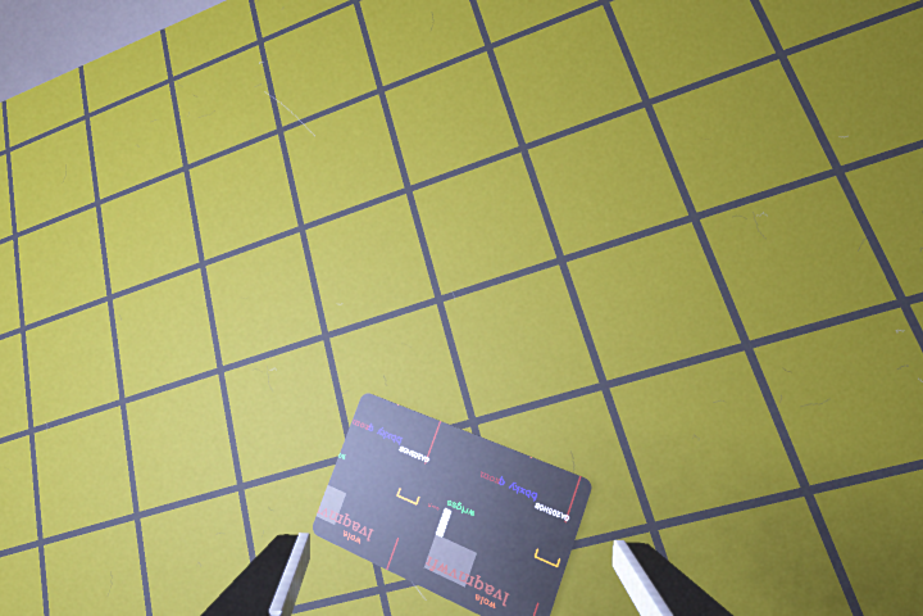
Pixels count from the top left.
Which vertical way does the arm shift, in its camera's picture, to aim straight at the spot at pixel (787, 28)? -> Up
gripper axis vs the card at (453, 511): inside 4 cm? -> Yes
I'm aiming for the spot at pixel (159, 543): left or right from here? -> Left
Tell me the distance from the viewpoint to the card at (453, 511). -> 21.3 cm
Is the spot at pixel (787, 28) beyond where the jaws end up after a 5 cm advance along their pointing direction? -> Yes
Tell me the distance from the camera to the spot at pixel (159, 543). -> 24.0 cm
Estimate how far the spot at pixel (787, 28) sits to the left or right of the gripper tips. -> Right by 12.0 cm
